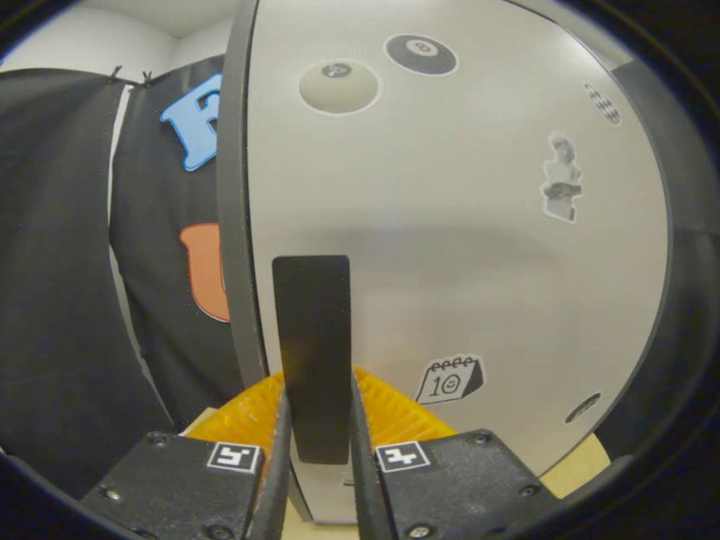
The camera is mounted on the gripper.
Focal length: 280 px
Input: Tell me how far into the scene the spot at pixel (306, 349) sits, measured from the camera.
A: 3.7 centimetres
B: 11.3 centimetres
C: 2.2 centimetres
D: 6.5 centimetres
Output: B: 11.3 centimetres
Input: So how far away from us is the shoe cabinet door at (443, 236) in this picture?
A: 14.7 centimetres
B: 41.2 centimetres
C: 24.6 centimetres
Output: A: 14.7 centimetres
Input: What's the range from the camera to the spot at pixel (279, 149)?
A: 13.6 centimetres
B: 6.3 centimetres
Output: A: 13.6 centimetres
Input: The spot at pixel (180, 300) nearer to the lens than the spot at pixel (289, 201)?
A: No
B: Yes
Output: A: No
Input: How far are the spot at pixel (180, 300) and the shoe cabinet door at (443, 236) from each other?
A: 80.6 centimetres
B: 151.7 centimetres
C: 285.6 centimetres
D: 537.7 centimetres
Output: A: 80.6 centimetres
